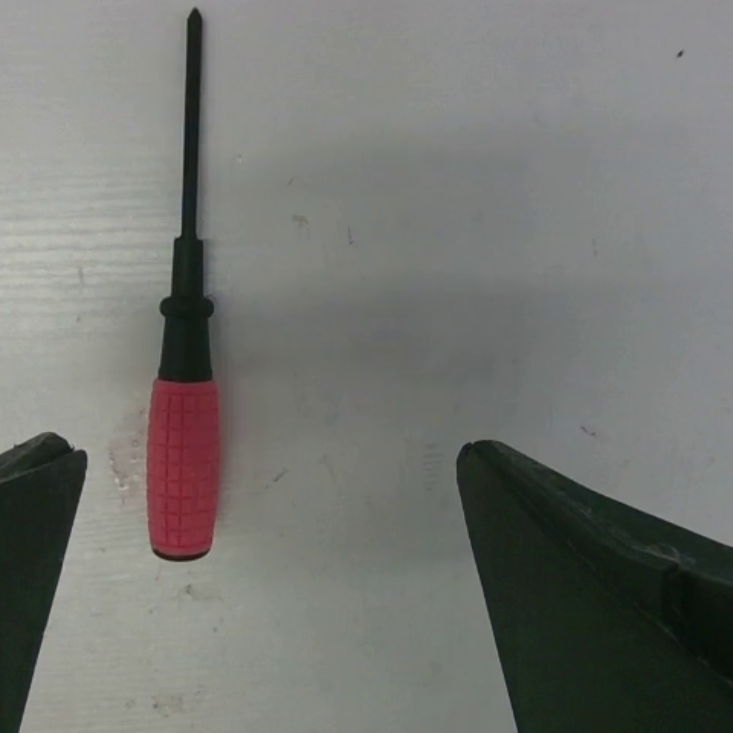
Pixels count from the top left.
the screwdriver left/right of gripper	Left.
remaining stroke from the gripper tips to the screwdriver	4 cm.
